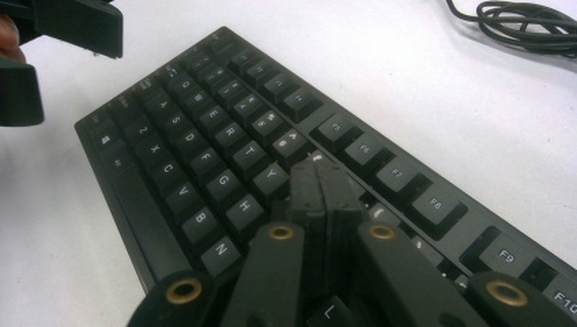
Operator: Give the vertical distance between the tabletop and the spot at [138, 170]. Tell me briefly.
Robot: The spot at [138, 170] is 17 mm above the tabletop.
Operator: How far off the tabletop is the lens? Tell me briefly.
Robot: The camera is 138 mm above the tabletop.
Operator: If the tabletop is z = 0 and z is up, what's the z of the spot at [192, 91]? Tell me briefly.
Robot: Relative to the tabletop, the height of the spot at [192, 91] is 21 mm.
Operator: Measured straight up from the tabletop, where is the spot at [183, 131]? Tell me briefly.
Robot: Measured up from the tabletop, the spot at [183, 131] is at 19 mm.
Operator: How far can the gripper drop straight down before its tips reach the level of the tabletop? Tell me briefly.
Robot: To bring its tips level with the tabletop, the hand must descend 40 mm.
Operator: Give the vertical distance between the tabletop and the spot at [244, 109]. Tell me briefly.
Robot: The spot at [244, 109] is 22 mm above the tabletop.
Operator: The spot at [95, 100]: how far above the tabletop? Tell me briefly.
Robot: Measured up from the tabletop, the spot at [95, 100] is at 0 mm.
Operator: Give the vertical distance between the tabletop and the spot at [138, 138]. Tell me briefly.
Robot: Relative to the tabletop, the height of the spot at [138, 138] is 19 mm.
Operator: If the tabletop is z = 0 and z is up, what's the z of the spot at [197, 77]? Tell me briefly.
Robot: Relative to the tabletop, the height of the spot at [197, 77] is 19 mm.
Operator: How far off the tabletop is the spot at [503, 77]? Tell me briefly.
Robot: Relative to the tabletop, the height of the spot at [503, 77] is 0 mm.
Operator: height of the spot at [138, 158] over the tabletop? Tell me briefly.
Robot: Relative to the tabletop, the height of the spot at [138, 158] is 17 mm.
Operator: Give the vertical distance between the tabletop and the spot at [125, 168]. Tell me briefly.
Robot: Measured up from the tabletop, the spot at [125, 168] is at 18 mm.
